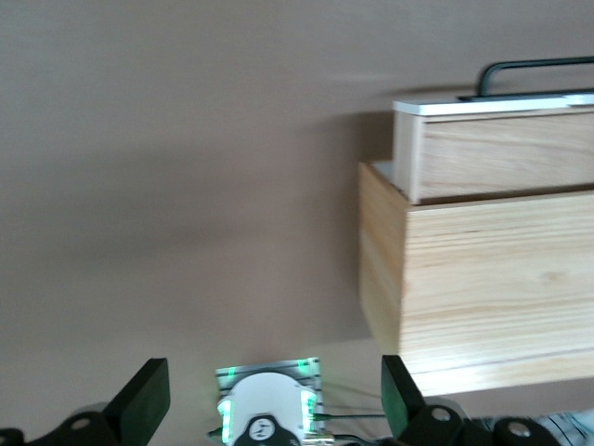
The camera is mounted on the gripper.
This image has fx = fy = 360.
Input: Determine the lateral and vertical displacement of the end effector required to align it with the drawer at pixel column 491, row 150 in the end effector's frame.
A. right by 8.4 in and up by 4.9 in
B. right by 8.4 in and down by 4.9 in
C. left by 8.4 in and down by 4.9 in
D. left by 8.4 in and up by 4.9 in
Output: A. right by 8.4 in and up by 4.9 in
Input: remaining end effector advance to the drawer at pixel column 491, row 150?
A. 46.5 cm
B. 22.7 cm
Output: B. 22.7 cm
